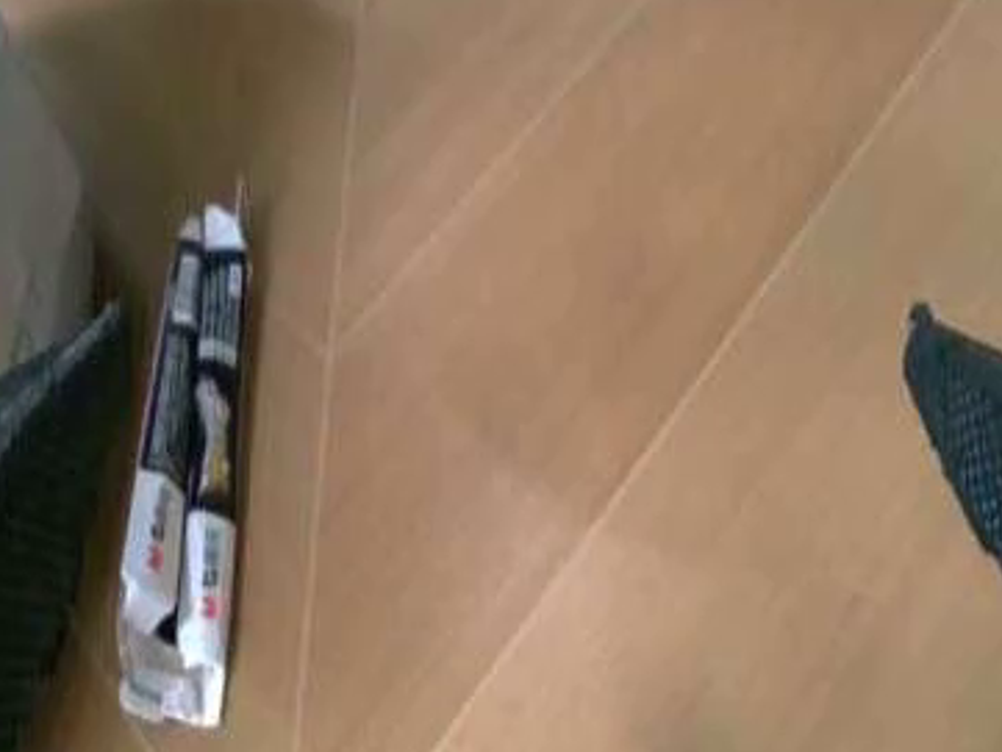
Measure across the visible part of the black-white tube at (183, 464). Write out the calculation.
Real span ≈ 4.2 cm
Edges: (136, 462), (239, 467)
Span in the image = √((239 − 136)² + (467 − 462)²) = 103 px
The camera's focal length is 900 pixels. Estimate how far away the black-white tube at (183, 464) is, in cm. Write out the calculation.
Depth = focal length × real span / span in the image = 900 × 4.2 / 103 = 36.7 cm
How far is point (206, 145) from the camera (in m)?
0.53
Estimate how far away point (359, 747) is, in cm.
32.6
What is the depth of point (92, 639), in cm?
38.0
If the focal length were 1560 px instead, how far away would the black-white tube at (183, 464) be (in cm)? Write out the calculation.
Depth = focal length × real span / span in the image = 1560 × 4.2 / 103 = 63.6 cm
